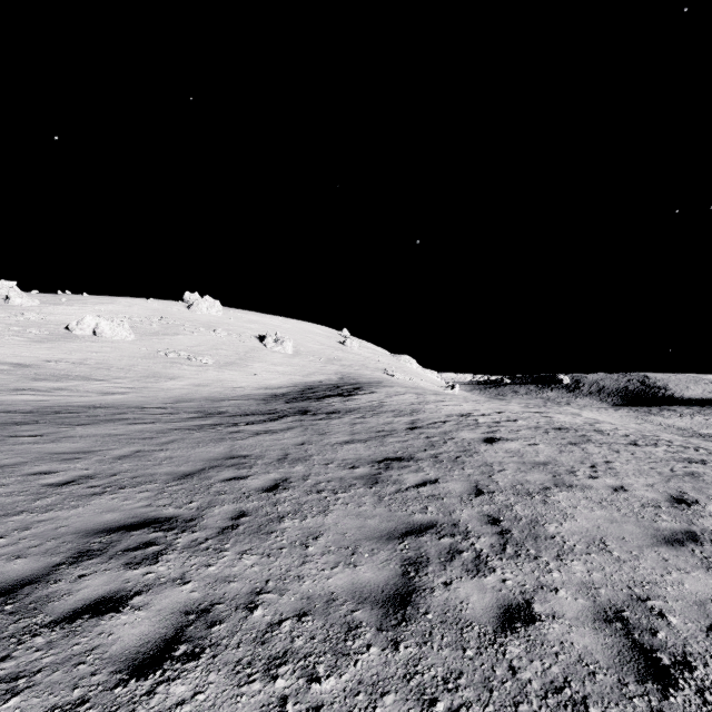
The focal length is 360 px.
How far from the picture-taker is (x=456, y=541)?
507 centimetres

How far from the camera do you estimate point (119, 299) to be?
67750 millimetres

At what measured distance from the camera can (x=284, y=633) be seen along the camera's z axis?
3238mm

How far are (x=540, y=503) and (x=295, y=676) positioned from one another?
5.42 metres

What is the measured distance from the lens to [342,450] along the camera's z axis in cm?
1055

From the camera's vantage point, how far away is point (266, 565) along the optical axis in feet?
14.2

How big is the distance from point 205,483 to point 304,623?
15.4 feet

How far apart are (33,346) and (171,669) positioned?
46.2 meters

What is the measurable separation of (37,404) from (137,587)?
20.1 meters

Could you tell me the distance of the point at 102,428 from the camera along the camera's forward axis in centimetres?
1277

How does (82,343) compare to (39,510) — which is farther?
(82,343)

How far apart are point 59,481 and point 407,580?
23.9 feet

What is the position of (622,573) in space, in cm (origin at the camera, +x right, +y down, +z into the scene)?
(326, 266, 435)

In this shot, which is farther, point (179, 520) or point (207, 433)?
point (207, 433)

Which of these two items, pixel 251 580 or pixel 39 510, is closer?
pixel 251 580

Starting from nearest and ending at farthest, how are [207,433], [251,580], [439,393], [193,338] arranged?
[251,580] → [207,433] → [439,393] → [193,338]

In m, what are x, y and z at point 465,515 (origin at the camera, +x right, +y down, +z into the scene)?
(1.83, 2.67, 5.95)

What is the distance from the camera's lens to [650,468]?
9797 mm

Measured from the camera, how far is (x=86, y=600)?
3611 mm

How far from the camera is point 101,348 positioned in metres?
40.5

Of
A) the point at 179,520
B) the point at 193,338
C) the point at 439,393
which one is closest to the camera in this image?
the point at 179,520

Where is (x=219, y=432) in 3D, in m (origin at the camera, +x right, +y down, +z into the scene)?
(-5.00, 2.80, 13.06)

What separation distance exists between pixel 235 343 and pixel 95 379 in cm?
2910
